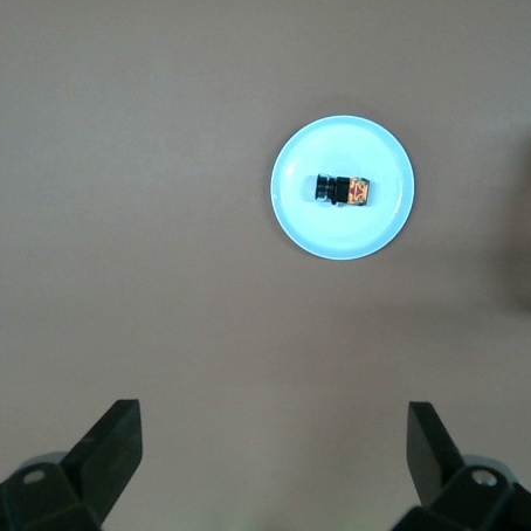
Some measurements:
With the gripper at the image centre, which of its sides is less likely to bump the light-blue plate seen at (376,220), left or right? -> left
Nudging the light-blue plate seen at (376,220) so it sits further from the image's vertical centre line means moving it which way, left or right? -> right
